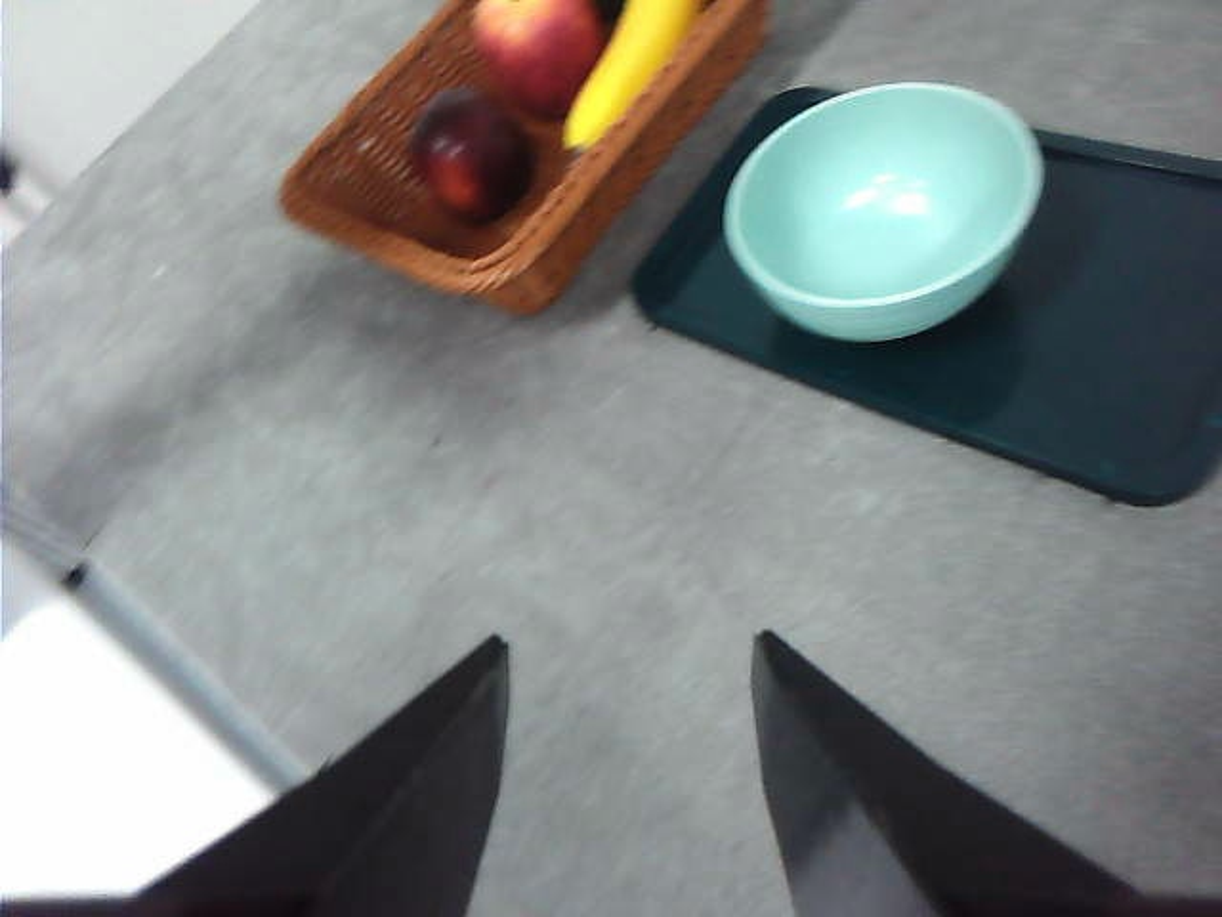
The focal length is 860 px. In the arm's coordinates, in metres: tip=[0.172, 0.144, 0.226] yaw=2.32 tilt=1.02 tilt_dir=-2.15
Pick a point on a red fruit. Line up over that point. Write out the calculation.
Red fruit: at (537, 42)
Spot straight below the gripper: (852, 886)
Error right in the picture: about -0.099 m
Error up in the picture: about 0.415 m
Picture right, in the arm's axes = (cos(yaw), sin(yaw)) = (cos(2.32), sin(2.32)) = (-0.681, 0.732)
Picture up, in the arm's axes = (-sin(yaw), cos(yaw)) = (-0.732, -0.681)
Move = error right * picture right + error up * picture up = -0.099 * (-0.681, 0.732) + 0.415 * (-0.732, -0.681) = (-0.236, -0.355) m
New position = tip + move = (0.172, 0.144) + (-0.236, -0.355) = (-0.064, -0.211) m
Length of the move = sqrt((-0.236)^2 + (-0.355)^2) = 0.426 m
Lined up already (within 0.02 m)? 0.426 >= 0.02, so no
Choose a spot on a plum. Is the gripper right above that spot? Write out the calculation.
Plum: at (472, 155)
Spot straight below the gripper: (852, 886)
Error right in the picture: about -0.139 m
Error up in the picture: about 0.349 m
Picture right, in the arm's axes = (cos(yaw), sin(yaw)) = (cos(2.32), sin(2.32)) = (-0.681, 0.732)
Picture up, in the arm's axes = (-sin(yaw), cos(yaw)) = (-0.732, -0.681)
Move = error right * picture right + error up * picture up = -0.139 * (-0.681, 0.732) + 0.349 * (-0.732, -0.681) = (-0.161, -0.339) m
New position = tip + move = (0.172, 0.144) + (-0.161, -0.339) = (0.011, -0.195) m
Length of the move = sqrt((-0.161)^2 + (-0.339)^2) = 0.375 m
Lined up (within 0.02 m)? 0.375 >= 0.02, so no
